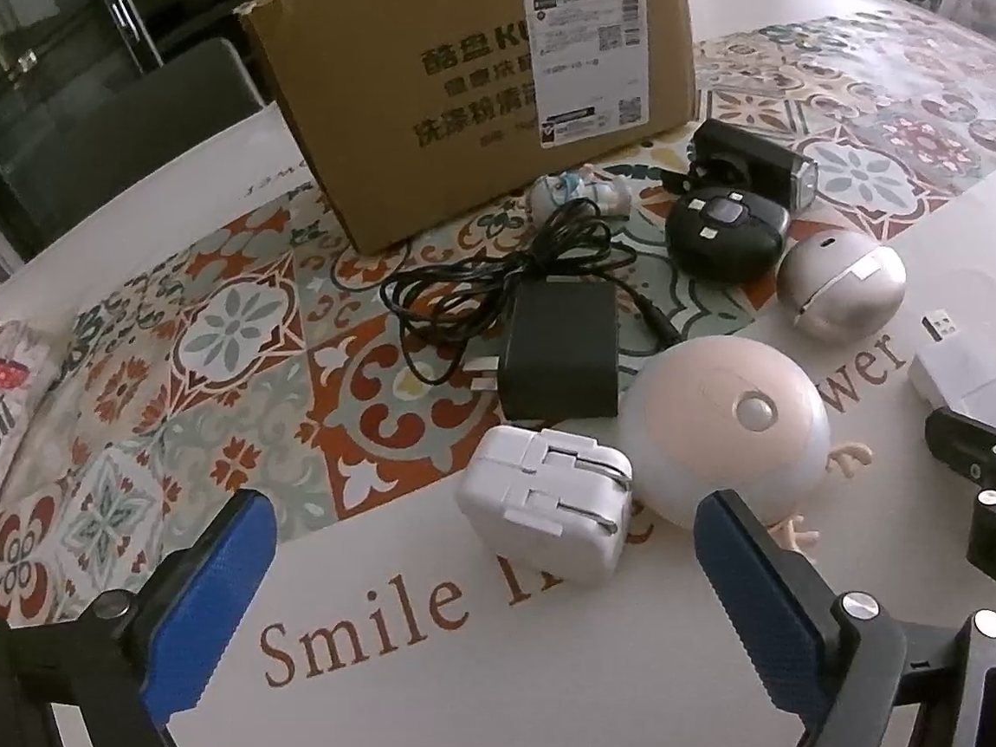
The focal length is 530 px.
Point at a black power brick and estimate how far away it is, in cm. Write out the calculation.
Pixel: (559, 352)
Endpoints: (499, 352), (617, 350)
Apparent size = √((617 - 499)² + (352 - 350)²) = 118 px
Actual size ≈ 4.1 cm
Distance = focal length · actual size / apparent size = 530 · 4.1 / 118 = 18.4 cm
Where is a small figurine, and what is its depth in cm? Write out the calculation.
Pixel: (581, 191)
Endpoints: (524, 196), (630, 199)
Apparent size = √((630 - 524)² + (199 - 196)²) = 106 px
Actual size ≈ 5.4 cm
Distance = focal length · actual size / apparent size = 530 · 5.4 / 106 = 27.0 cm
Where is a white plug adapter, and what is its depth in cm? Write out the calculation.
Pixel: (546, 508)
Endpoints: (464, 472), (629, 526)
Apparent size = √((629 - 464)² + (526 - 472)²) = 174 px
Actual size ≈ 4.6 cm
Distance = focal length · actual size / apparent size = 530 · 4.6 / 174 = 14.0 cm
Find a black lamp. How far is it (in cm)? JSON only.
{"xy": [750, 161], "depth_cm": 23.4}
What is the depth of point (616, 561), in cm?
14.6
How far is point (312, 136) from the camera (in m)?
0.229
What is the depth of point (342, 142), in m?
0.236
